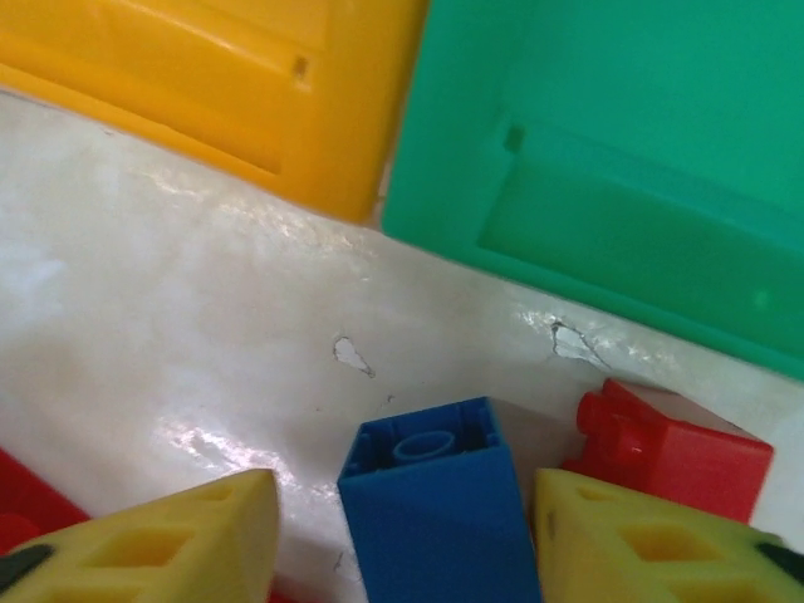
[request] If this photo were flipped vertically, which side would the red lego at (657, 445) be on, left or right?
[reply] right
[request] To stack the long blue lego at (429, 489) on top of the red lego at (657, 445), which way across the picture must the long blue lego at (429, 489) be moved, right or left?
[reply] right
